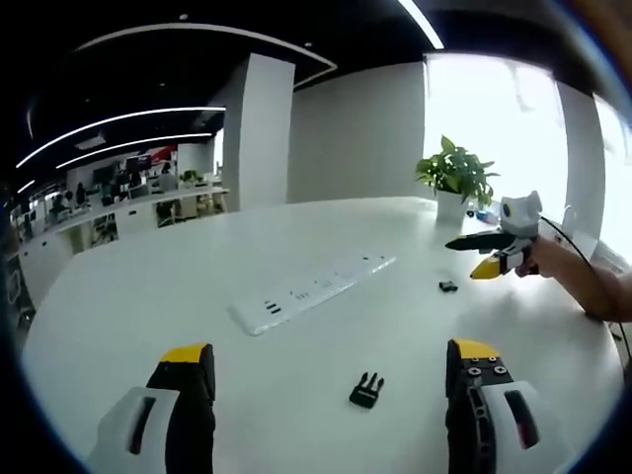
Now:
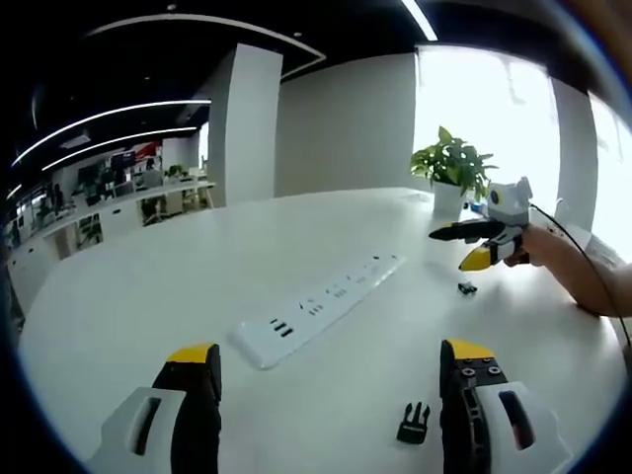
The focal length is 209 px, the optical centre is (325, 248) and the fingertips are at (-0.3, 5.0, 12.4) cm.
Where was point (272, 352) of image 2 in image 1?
[262, 323]
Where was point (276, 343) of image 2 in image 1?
[266, 317]
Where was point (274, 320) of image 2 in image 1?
[267, 301]
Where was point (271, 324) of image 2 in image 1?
[264, 304]
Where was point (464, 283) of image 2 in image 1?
[445, 282]
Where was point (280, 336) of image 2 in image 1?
[271, 312]
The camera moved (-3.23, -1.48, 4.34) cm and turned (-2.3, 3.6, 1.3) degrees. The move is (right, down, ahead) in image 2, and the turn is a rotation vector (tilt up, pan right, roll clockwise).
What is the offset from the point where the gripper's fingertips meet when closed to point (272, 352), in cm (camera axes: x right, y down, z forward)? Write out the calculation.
In image 1: (262, 323)
Lens distortion: too large to triangulate
Depth ≈ 15.8 cm
Right of the camera ≈ -4.6 cm
Down from the camera ≈ 8.8 cm
From the fingertips = (right, down, depth) - fingertips = (-4.6, 8.8, 15.8) - (-0.3, 5.0, 12.4) = (-4.3, 3.8, 3.4) cm
Is that point where the fingertips would close? no
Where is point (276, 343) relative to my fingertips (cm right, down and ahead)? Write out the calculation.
In image 1: (266, 317)
Lens distortion: too large to triangulate
Depth ≈ 16.8 cm
Right of the camera ≈ -4.4 cm
Down from the camera ≈ 8.3 cm
From the fingertips = (right, down, depth) - fingertips = (-4.4, 8.3, 16.8) - (-0.3, 5.0, 12.4) = (-4.1, 3.3, 4.4) cm
Is that point where the fingertips would close? no
